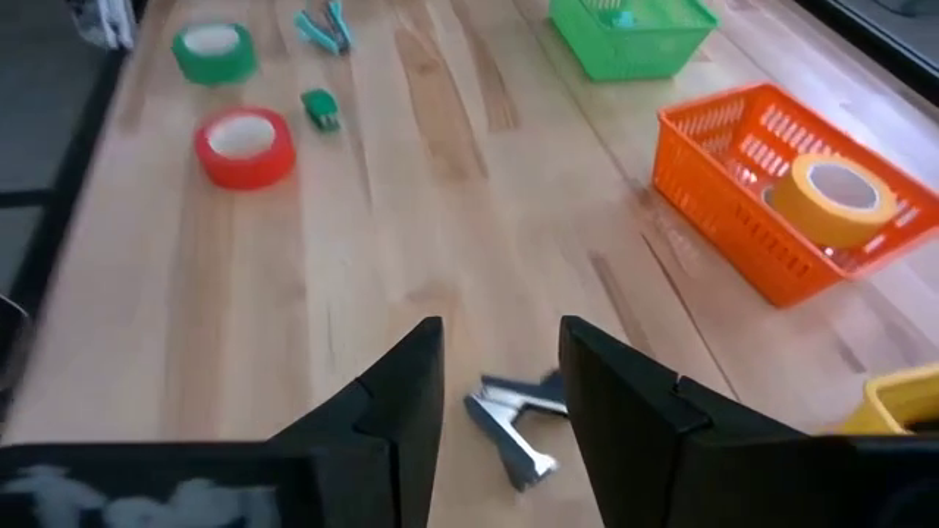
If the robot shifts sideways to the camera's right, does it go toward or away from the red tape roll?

Away from.

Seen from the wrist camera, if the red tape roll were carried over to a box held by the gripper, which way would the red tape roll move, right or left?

Right.

